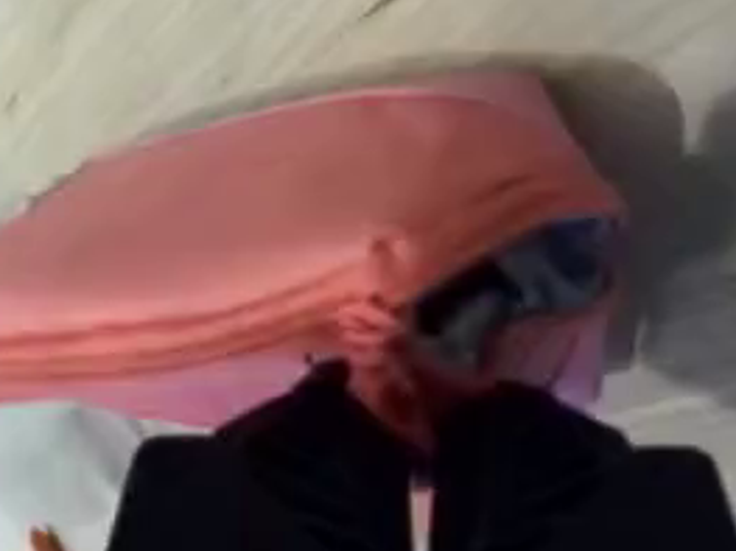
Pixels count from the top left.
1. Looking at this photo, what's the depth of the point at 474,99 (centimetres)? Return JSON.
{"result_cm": 21.9}
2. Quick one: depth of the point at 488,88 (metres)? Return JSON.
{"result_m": 0.216}
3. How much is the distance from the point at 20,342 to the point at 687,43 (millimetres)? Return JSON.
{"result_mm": 157}
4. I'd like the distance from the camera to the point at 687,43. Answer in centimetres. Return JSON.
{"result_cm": 20.0}
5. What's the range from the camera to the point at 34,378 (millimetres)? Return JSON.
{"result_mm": 233}
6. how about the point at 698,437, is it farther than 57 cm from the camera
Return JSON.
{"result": false}
